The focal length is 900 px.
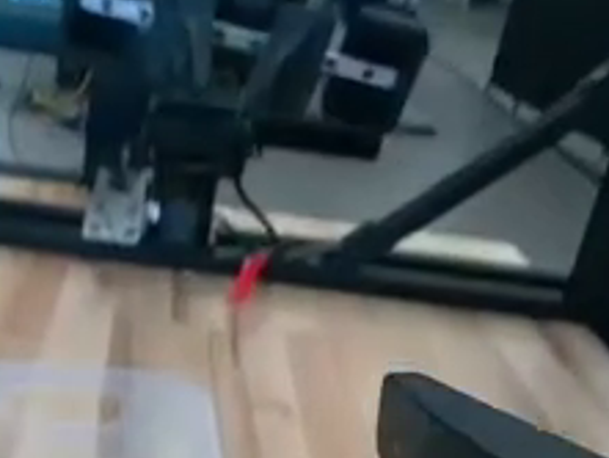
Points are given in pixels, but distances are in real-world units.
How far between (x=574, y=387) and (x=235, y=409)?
27.1cm

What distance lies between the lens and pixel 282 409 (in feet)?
1.959

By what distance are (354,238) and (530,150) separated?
154 mm

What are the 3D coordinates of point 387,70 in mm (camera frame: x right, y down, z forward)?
(40, -82, 485)

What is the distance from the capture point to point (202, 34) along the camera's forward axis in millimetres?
446

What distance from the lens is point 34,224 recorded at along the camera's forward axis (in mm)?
750

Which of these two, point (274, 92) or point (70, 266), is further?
point (70, 266)

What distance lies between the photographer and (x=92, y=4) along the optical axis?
1.508 ft

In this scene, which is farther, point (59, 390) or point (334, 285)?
point (334, 285)

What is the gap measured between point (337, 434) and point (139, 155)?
342 millimetres

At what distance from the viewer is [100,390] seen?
1.846 feet

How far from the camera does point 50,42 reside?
1.052 m

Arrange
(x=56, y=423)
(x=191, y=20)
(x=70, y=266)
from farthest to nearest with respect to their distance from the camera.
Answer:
(x=70, y=266)
(x=56, y=423)
(x=191, y=20)

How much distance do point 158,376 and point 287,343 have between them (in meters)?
0.122

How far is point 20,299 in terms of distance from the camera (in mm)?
653

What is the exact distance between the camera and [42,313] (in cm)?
64.3

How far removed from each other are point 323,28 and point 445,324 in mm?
368

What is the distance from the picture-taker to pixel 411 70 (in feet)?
1.595

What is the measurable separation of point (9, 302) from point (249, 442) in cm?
22.2

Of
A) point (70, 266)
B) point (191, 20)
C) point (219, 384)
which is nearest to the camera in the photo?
point (191, 20)

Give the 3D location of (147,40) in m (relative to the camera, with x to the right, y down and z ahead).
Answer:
(-0.080, -0.096, 0.451)

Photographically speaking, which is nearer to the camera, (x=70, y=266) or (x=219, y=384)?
(x=219, y=384)

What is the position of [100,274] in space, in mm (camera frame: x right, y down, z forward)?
(-169, 38, 724)
